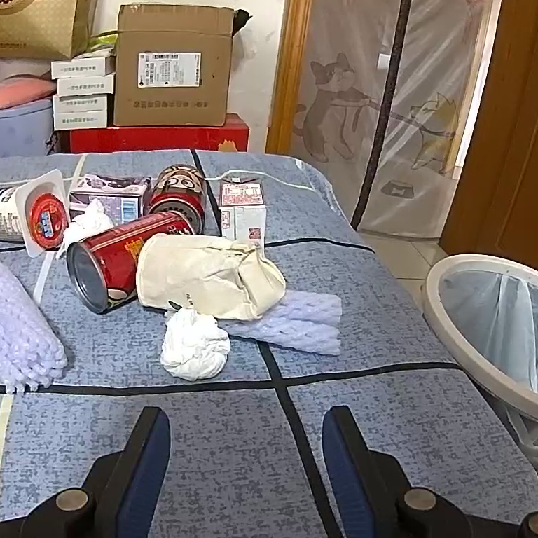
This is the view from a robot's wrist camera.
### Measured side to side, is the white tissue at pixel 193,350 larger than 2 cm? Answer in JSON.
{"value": true}

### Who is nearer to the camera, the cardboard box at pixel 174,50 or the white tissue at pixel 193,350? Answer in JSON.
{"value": "white tissue"}

